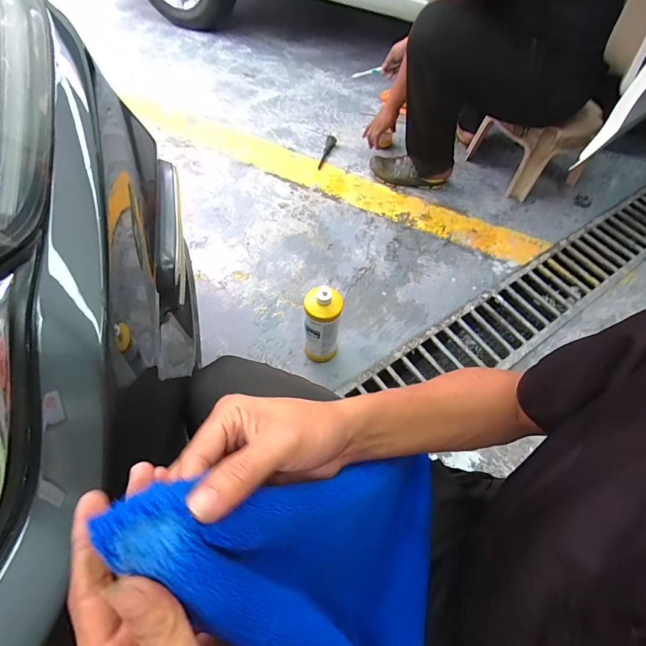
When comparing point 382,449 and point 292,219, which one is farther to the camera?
point 292,219

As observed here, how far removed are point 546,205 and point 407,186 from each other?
48.1cm

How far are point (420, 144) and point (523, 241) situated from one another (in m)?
0.492

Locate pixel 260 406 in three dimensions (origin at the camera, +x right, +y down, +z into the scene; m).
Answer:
(-0.046, 0.061, 0.267)

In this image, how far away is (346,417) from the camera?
289 millimetres

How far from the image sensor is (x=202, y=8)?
1.705 metres

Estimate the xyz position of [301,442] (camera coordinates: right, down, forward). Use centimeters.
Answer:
(-1.4, 7.9, 24.5)

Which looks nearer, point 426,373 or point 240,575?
point 240,575

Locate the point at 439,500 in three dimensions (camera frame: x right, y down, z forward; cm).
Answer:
(14.0, 21.4, 44.1)

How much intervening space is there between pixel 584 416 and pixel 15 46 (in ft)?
2.066

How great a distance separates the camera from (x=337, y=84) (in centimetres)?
166.6

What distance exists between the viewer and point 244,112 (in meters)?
1.473

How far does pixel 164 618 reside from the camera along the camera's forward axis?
184 mm

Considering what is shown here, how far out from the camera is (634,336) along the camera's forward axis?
25.1cm

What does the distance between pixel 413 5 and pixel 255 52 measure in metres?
0.739

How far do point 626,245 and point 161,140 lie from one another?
1667 millimetres

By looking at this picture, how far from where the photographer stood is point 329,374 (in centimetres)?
91.6

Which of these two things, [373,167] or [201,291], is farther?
[373,167]

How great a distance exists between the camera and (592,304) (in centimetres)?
104.2

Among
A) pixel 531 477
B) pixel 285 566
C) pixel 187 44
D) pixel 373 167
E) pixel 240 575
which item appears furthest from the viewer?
pixel 187 44

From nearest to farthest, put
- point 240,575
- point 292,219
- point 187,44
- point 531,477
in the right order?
point 240,575, point 531,477, point 292,219, point 187,44

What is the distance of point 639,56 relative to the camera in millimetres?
703

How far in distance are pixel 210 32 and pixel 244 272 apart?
1.533 meters
